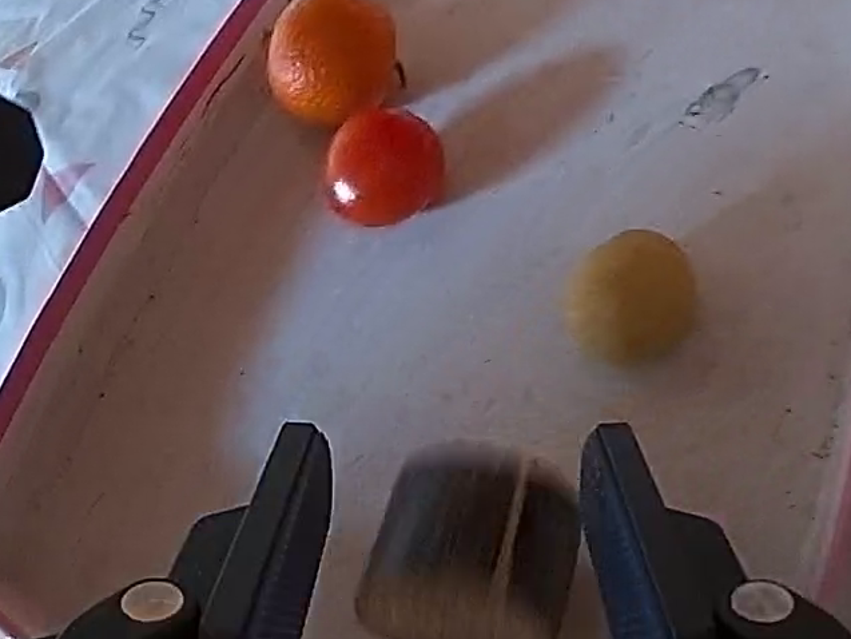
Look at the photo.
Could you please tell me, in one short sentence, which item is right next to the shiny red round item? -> An orange is right next to the shiny red round item.
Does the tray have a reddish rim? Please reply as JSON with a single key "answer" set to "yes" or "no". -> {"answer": "yes"}
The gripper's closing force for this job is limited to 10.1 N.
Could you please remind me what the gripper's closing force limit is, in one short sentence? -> The gripper's closing force is limited to 10.1 N.
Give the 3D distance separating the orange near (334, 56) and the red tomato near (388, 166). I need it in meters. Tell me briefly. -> That's roughly 0.039m.
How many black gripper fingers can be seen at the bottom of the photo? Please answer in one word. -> Two
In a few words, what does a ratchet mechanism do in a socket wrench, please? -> Lets it turn the fastener one way only
